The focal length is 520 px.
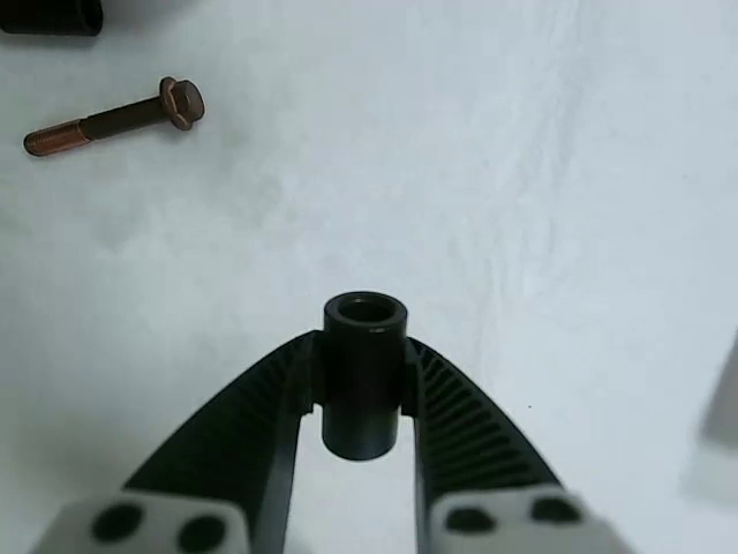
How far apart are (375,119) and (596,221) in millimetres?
104

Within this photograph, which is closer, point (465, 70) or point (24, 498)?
point (465, 70)

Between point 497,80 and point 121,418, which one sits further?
point 121,418

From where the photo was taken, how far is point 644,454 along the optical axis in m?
0.25

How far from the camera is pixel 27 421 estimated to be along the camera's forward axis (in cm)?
24.9

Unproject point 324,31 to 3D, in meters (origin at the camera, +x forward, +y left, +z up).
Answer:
(0.206, 0.022, 0.097)

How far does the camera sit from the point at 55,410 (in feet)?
0.81

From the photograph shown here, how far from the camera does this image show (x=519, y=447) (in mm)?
94

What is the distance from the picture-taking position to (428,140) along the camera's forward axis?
21.7 cm

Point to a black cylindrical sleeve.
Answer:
[366, 369]

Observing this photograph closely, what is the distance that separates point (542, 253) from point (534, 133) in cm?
5.1

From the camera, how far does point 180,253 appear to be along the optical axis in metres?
0.23

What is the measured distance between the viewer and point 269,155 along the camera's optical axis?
0.716 feet

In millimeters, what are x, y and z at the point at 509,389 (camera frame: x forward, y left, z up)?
(245, -61, -53)

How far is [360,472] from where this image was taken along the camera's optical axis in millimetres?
256

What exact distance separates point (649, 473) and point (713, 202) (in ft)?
0.44

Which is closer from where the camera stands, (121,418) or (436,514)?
(436,514)

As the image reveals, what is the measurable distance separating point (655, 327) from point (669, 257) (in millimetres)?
32
